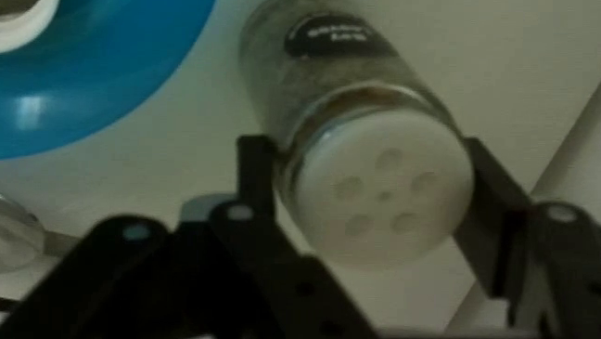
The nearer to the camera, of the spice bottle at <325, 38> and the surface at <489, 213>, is the surface at <489, 213>.
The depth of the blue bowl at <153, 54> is 0.171 m.
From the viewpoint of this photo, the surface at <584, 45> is 0.250 m away.
